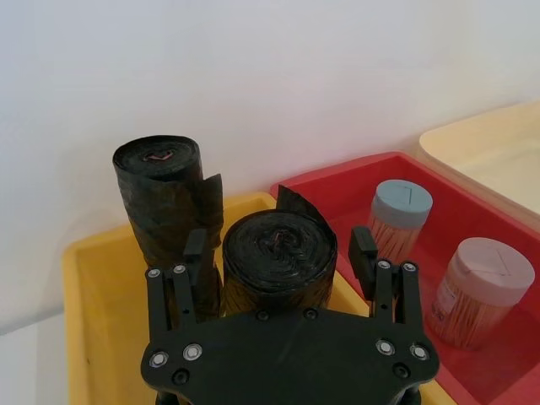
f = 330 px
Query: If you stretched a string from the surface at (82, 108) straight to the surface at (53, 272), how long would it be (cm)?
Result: 14.7 cm
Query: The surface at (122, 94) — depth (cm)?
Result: 23.3 cm
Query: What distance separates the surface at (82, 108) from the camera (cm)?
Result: 22.6 cm
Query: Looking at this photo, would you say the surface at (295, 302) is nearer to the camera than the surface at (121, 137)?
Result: Yes
